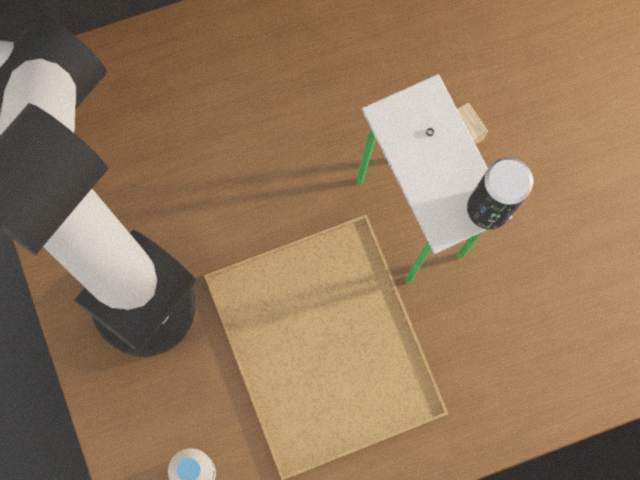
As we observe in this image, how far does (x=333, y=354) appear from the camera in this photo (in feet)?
5.708

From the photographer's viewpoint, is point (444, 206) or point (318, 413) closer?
point (444, 206)

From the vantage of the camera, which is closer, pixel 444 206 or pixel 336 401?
pixel 444 206

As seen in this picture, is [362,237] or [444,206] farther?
[362,237]

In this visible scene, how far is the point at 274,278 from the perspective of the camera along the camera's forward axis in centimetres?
175.9

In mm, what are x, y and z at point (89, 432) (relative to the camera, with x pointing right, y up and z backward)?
(-314, -262, -1706)

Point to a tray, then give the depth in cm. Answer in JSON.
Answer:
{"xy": [325, 346], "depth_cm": 174.2}

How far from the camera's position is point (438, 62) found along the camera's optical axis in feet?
6.043

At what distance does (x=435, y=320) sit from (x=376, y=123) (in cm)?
36.6

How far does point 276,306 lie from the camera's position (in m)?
1.751

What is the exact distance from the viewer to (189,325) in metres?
1.719

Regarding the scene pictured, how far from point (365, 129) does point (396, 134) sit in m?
0.307

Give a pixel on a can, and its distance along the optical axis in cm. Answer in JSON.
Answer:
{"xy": [499, 193], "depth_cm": 136.2}

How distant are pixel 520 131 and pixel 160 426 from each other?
0.665 meters

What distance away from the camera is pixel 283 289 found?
175.6 centimetres

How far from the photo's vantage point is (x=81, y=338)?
5.684ft

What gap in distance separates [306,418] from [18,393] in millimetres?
1069

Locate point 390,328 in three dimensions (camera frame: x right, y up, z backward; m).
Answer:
(0.098, -0.124, -1.751)

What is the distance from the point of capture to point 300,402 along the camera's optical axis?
1724 millimetres
